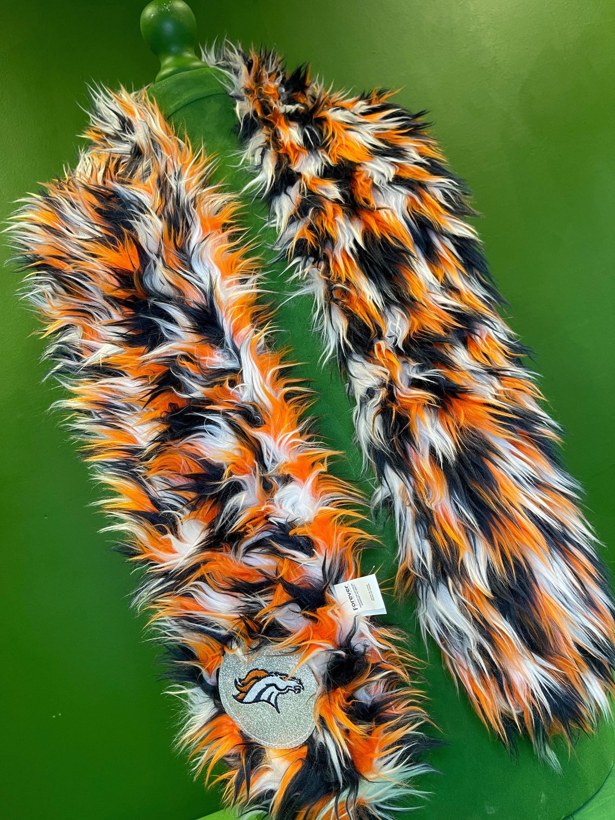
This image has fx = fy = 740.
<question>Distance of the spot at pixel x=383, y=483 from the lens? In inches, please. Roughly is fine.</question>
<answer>~20 in</answer>
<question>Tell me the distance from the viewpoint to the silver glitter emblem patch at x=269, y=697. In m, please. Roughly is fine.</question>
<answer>~0.50 m</answer>
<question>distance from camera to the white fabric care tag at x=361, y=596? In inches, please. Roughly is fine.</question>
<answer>~20 in</answer>
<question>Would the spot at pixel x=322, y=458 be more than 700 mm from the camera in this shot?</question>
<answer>no</answer>
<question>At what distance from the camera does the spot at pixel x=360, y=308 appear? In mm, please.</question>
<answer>~536 mm</answer>
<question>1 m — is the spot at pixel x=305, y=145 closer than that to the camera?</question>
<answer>yes</answer>
